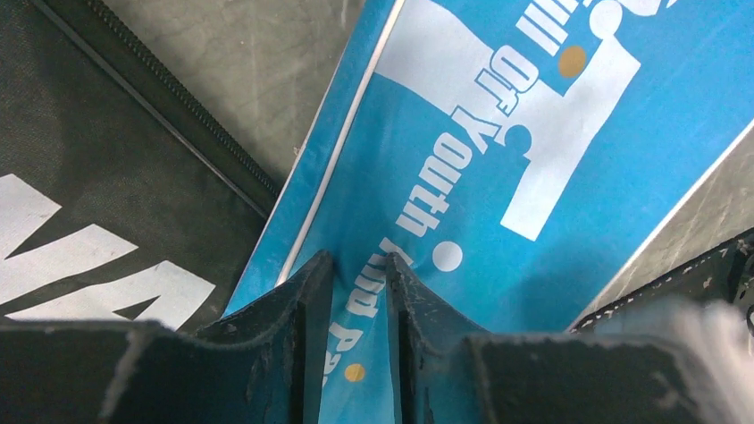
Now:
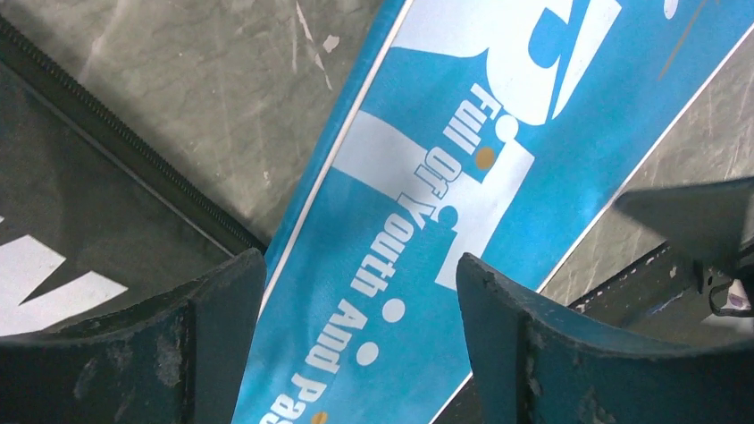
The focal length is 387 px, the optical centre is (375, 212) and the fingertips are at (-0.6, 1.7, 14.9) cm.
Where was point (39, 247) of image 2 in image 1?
[27, 190]
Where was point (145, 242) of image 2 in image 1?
[158, 191]
